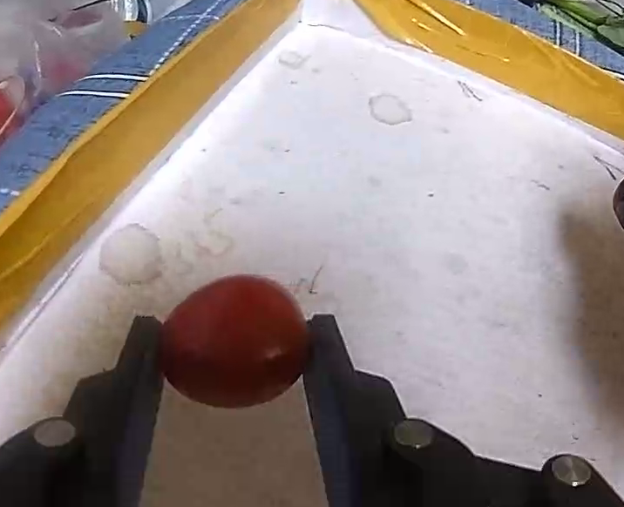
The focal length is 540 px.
**Question:** Give the 3D distance separating pixel x=86, y=142 and pixel x=270, y=56.
**Answer:** approx. 144 mm

**Question:** Which lies at the greater depth: pixel x=447, y=480 or pixel x=44, y=402?
**Answer:** pixel x=44, y=402

**Question:** please estimate depth for pixel x=339, y=61
**Answer:** approx. 273 mm

